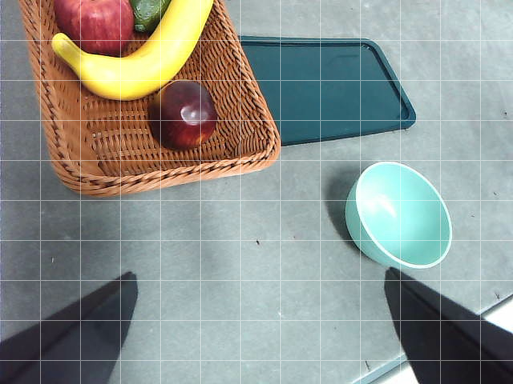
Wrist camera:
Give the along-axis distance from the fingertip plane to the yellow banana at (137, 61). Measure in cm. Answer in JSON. {"answer_cm": 26.0}
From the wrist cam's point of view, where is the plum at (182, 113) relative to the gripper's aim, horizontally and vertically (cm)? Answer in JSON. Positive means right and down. {"right_cm": -7.2, "down_cm": -2.4}
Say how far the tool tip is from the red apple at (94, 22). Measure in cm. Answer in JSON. {"answer_cm": 31.0}
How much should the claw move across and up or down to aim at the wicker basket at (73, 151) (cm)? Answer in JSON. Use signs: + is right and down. {"right_cm": -14.9, "down_cm": -0.1}
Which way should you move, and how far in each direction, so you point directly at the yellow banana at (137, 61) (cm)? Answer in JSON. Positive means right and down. {"right_cm": -11.9, "down_cm": -6.7}
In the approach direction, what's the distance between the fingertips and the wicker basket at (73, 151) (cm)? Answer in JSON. {"answer_cm": 17.4}
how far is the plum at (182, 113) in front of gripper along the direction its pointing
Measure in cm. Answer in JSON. {"answer_cm": 22.2}
